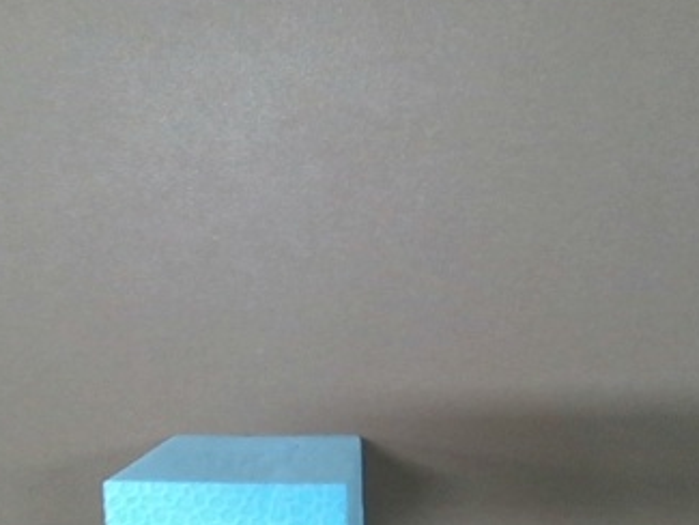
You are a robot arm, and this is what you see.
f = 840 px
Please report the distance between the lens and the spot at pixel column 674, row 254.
24.2 centimetres
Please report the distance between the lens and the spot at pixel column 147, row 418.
25.2 centimetres
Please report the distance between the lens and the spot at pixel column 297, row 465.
19.9 centimetres
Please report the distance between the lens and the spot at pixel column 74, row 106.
25.4 centimetres
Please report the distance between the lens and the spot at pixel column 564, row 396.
24.4 centimetres
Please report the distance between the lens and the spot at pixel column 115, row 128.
25.3 centimetres
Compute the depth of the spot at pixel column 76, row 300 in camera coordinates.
25.4 centimetres
